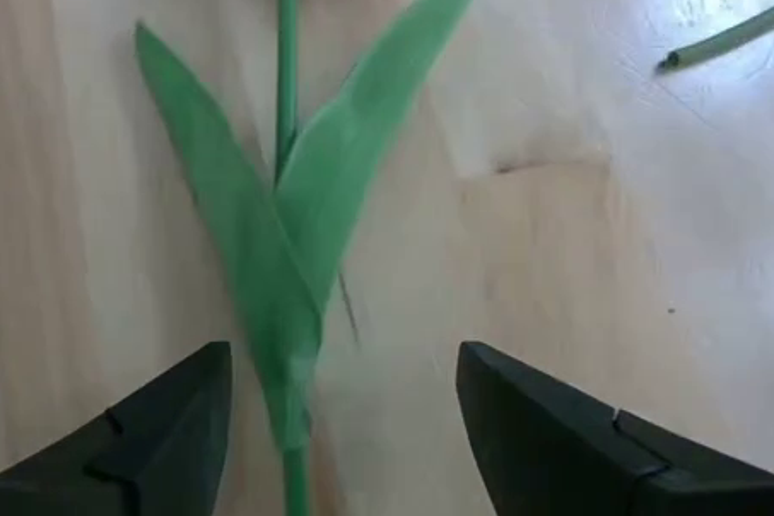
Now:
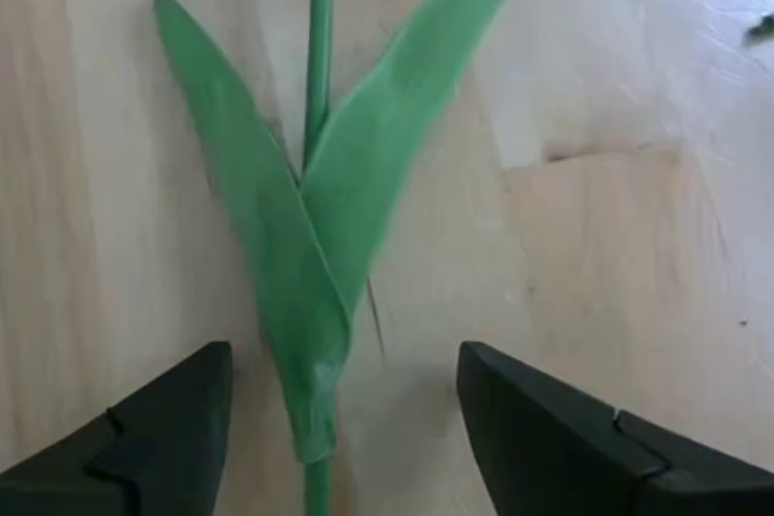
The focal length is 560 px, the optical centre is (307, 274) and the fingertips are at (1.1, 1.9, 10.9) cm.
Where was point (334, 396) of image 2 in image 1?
[310, 387]
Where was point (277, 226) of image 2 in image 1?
[253, 235]
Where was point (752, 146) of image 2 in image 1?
[669, 161]
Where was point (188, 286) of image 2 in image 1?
[171, 288]
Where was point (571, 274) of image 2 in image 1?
[524, 273]
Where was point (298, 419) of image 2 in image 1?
[275, 409]
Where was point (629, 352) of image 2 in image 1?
[579, 343]
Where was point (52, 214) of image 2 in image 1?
[41, 223]
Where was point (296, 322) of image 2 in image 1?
[272, 320]
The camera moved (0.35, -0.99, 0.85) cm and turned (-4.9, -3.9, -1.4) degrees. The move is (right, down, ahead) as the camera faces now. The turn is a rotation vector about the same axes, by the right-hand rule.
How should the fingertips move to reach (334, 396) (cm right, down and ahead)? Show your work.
Match in image 1: (310, 387)
Lens distortion: small
With the camera's turn undone = (310, 387) rotated by (4.9, 3.9, 1.4) degrees = (346, 339)
Disparity in y = 339 - 396 = -57 px
Pixels from centre = 339 - 274 = 65 px
Depth = (focal length × move down - pixels from centre × move ahead) / disparity = (560 × (-0.99) - 65 × 0.85) / (-57) = (-554.4 - 55.25) / (-57) = -609.65 / (-57) = 10.7 cm
Right of the camera = (x - centre x) × depth / focal length = (334 - 307) × 10.7 / 560 = 0.5 cm
Down from the camera = (y - centre y) × depth / focal length = (396 - 274) × 10.7 / 560 = 2.3 cm
Offset = (right, down, depth) - fingertips = (0.5, 2.3, 10.7) - (1.1, 1.9, 10.9) = (-0.6, 0.4, -0.2) cm
Between the fingers? yes
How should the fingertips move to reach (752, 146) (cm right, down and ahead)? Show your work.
Match in image 1: (669, 161)
Lens distortion: small
With the camera's turn undone = (669, 161) rotated by (4.9, 3.9, 1.4) degrees = (738, 113)
Disparity in y = 113 - 146 = -33 px
Pixels from centre = 113 - 274 = -161 px
Depth = (focal length × move down - pixels from centre × move ahead) / disparity = (560 × (-0.99) - (-161) × 0.85) / (-33) = (-554.4 - (-136.85)) / (-33) = -417.55 / (-33) = 12.7 cm
Right of the camera ≈ 10.3 cm
Down from the camera ≈ -2.9 cm
Offset = (right, down, depth) - fingertips = (10.3, -2.9, 12.7) - (1.1, 1.9, 10.9) = (9.2, -4.8, 1.8) cm
Between the fingers? no
